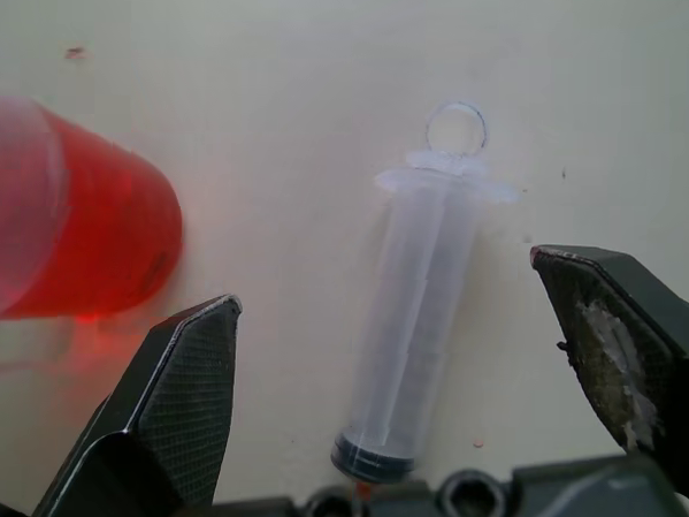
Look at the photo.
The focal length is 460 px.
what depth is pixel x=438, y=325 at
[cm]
That's 16.2 cm.

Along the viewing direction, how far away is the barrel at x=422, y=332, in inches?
6.3 in or so.

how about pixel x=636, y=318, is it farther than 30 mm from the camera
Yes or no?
Yes

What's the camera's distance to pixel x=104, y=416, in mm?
The depth is 61 mm.

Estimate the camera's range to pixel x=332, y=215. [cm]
Its depth is about 18.7 cm.

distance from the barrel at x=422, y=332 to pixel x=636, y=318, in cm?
Roughly 9.8 cm.

